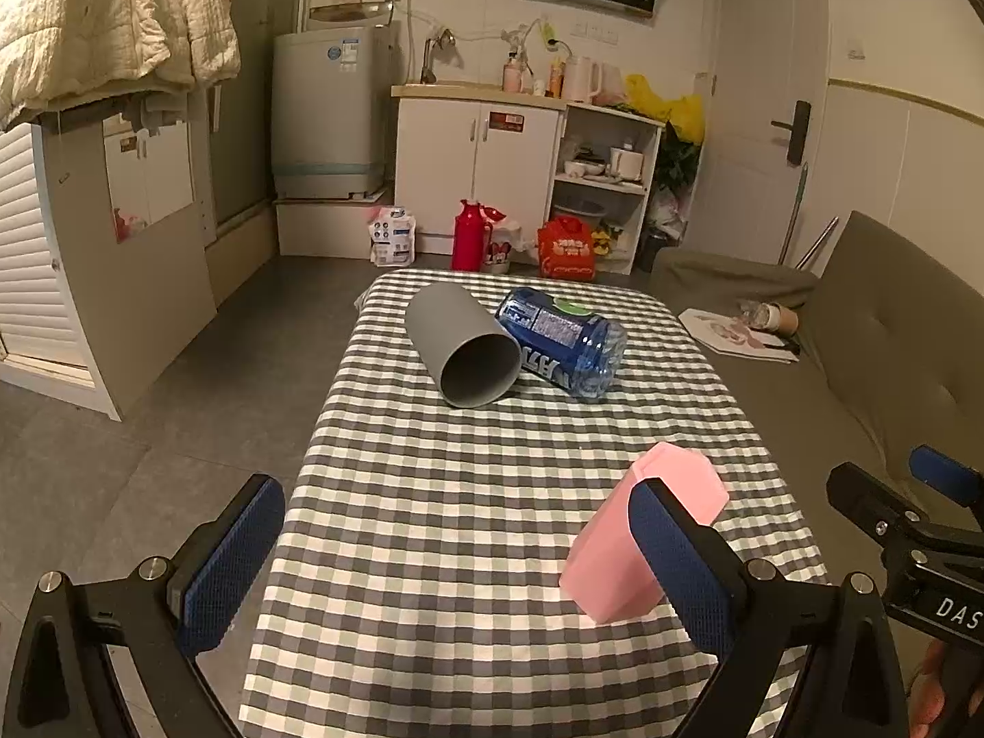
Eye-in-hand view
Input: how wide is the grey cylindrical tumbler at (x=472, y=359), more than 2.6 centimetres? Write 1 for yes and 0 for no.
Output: 1
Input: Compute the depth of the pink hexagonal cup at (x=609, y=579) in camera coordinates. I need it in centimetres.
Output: 18.1 centimetres.
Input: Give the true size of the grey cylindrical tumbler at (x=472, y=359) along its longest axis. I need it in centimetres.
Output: 11.3 centimetres.
